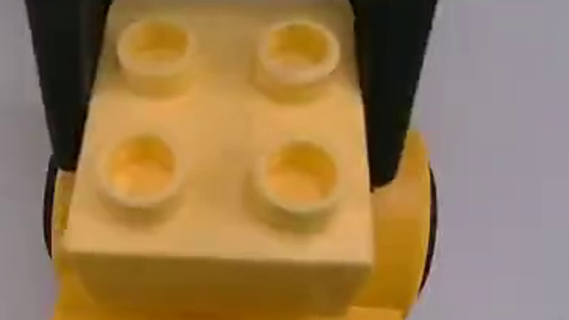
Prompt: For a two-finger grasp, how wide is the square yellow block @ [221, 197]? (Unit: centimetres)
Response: The span of the square yellow block @ [221, 197] from edge to edge is 3.3 centimetres.

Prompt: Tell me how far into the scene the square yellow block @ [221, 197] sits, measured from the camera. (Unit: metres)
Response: The depth of the square yellow block @ [221, 197] is 0.068 metres.

